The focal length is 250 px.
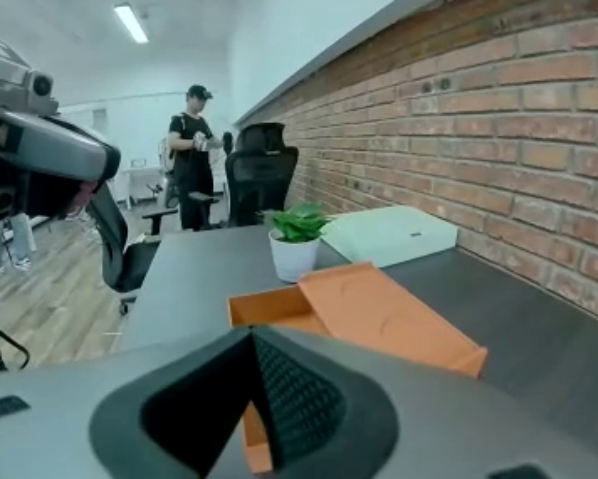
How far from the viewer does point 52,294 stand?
59.35 inches

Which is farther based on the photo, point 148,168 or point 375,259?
point 148,168

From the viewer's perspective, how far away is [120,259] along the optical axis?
106.4cm

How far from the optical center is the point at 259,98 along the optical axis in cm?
208.8

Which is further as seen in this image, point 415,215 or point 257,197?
point 257,197

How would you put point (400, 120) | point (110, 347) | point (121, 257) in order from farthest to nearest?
point (110, 347) → point (121, 257) → point (400, 120)

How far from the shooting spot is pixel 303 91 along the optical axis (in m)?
1.517

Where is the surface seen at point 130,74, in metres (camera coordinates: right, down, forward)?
(-3.011, -2.986, 3.334)

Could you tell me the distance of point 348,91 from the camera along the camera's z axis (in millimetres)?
1062

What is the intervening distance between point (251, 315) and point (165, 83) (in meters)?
4.956

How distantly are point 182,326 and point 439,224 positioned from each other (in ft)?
2.299

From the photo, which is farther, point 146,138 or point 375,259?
point 146,138

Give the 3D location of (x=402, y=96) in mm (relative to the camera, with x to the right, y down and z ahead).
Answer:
(372, -470, 775)

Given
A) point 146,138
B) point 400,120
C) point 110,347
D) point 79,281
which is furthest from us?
point 146,138

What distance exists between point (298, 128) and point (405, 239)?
53.77 inches

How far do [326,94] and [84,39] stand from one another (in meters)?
4.938

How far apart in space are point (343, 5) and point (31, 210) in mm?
1078

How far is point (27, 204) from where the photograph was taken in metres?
0.148

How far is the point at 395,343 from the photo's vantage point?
11.93 inches

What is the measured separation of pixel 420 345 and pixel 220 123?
4.838 meters

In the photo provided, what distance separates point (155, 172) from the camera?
13.204 feet

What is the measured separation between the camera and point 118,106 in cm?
348.3

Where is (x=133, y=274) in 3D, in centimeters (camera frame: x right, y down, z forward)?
(-83.0, 20.6, 112.5)
